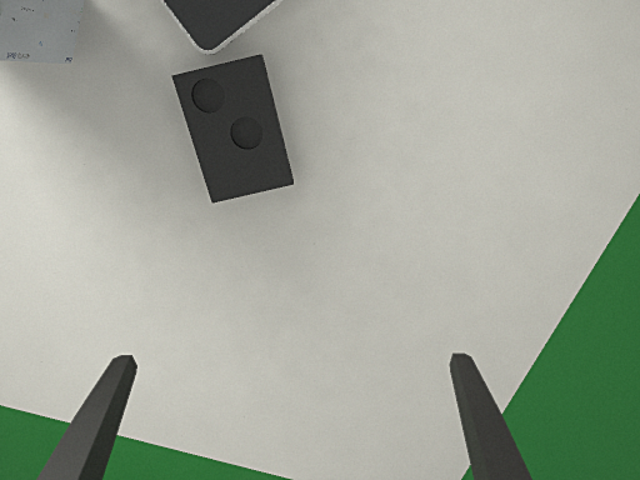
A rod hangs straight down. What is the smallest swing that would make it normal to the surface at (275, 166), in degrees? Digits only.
0
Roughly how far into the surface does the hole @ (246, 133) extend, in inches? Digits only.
0.2
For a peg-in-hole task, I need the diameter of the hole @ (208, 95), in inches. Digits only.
0.7
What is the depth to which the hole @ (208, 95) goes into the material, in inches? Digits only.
0.2
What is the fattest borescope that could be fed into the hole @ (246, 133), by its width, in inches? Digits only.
0.7
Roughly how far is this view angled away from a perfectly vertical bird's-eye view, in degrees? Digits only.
20
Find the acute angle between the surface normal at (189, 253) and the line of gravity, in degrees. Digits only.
0
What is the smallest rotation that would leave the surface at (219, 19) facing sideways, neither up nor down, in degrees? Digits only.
90
